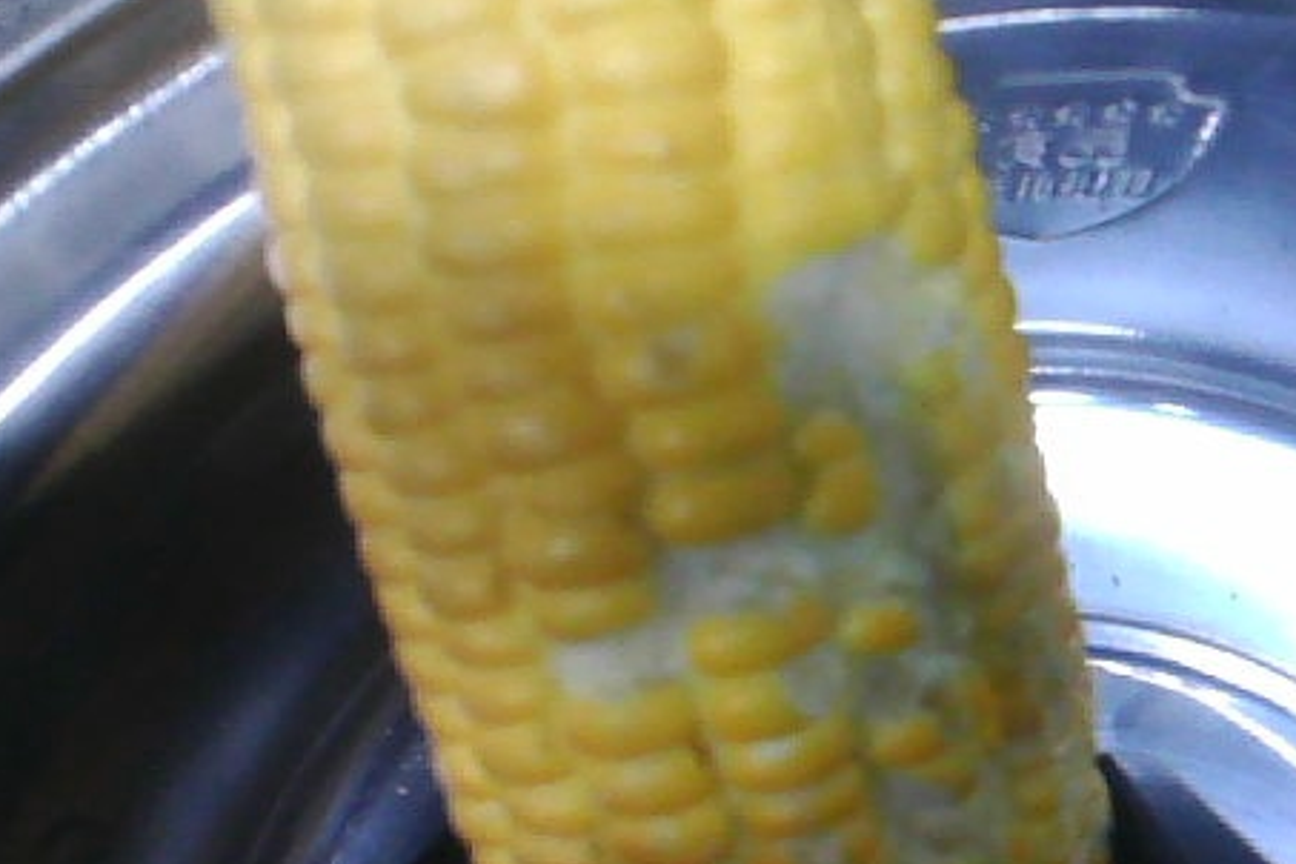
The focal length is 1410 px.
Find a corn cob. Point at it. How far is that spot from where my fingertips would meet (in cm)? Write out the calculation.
Where the fingertips would meet: at (821, 855), depth ~ 12.0 cm
Corn cob: at (639, 276), depth ~ 7.2 cm
Forward = object depth - fingertip depth = 7.2 - 12.0 = -4.8 cm
Right of the fingertips ~ -0.9 cm
Down from the fingertips ~ -4.2 cm
Total distance = sqrt(forward**2 + right**2 + down**2) = sqrt((-4.8)**2 + (-0.9)**2 + (-4.2)**2) = 6.4 cm
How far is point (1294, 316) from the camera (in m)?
0.154
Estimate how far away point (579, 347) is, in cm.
7.3
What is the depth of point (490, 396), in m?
0.075
